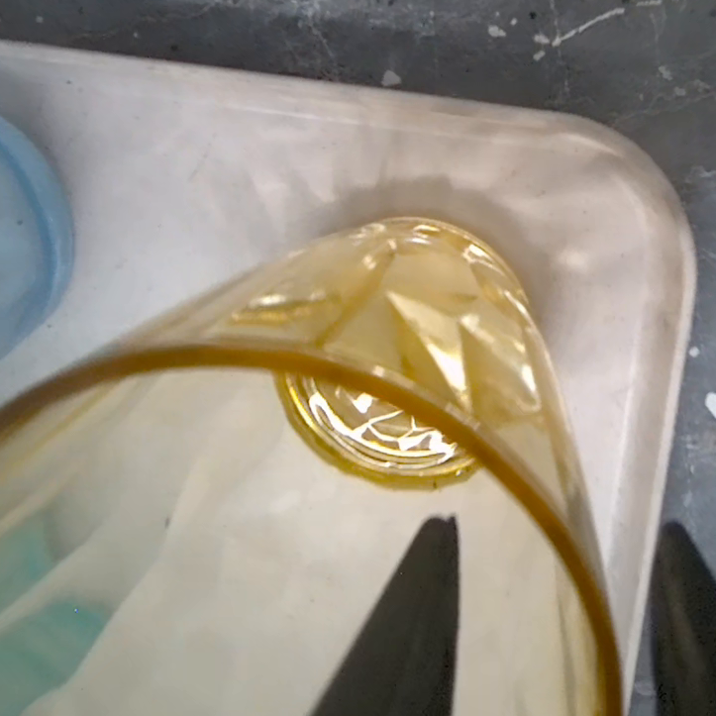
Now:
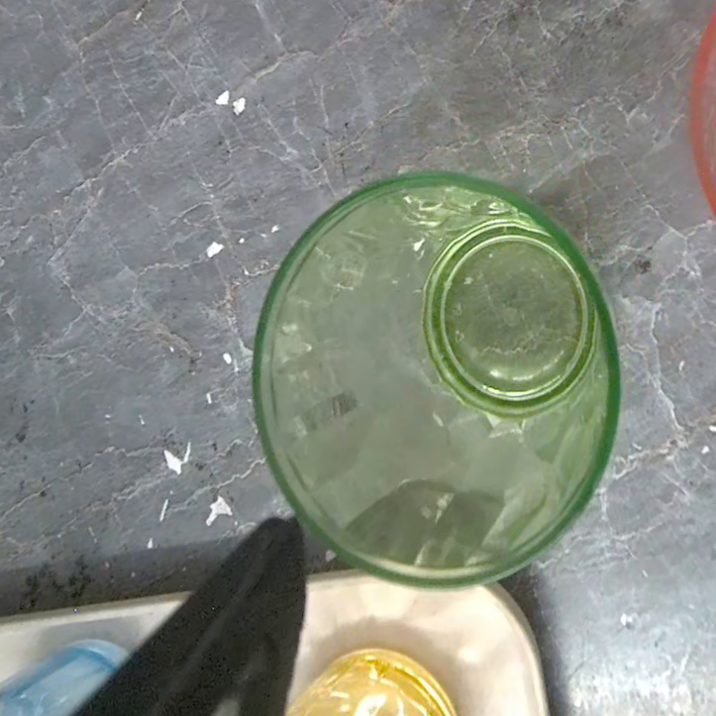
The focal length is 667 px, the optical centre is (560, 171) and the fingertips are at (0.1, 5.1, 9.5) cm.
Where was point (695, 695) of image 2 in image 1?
out of view
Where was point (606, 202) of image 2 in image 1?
out of view
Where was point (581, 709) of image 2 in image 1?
[698, 359]
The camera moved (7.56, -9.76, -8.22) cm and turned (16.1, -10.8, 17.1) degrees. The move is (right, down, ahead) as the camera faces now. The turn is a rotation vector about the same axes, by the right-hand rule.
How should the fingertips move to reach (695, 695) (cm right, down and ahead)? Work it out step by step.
In image 1: out of view, so can't triangulate
Depth by eye ≈ 21.9 cm
Right of the camera ≈ 4.5 cm
Down from the camera ≈ 16.1 cm
From the fingertips = (right, down, depth) - fingertips = (4.5, 16.1, 21.9) - (0.1, 5.1, 9.5) = (4.4, 11.0, 12.4) cm
If I closed now, would that point be between the fingertips? no
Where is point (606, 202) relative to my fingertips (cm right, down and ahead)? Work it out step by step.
In image 1: out of view, so can't triangulate
Depth by eye ≈ 23.2 cm
Right of the camera = (x - centre x) × depth / focal length = (606 - 560) × 23.2 / 667 = 1.6 cm
Down from the camera = (y - centre y) × depth / focal length = (202 - 171) × 23.2 / 667 = 1.1 cm
From the fingertips = (right, down, depth) - fingertips = (1.6, 1.1, 23.2) - (0.1, 5.1, 9.5) = (1.5, -4.0, 13.7) cm
If I closed now, would that point be between the fingertips? no
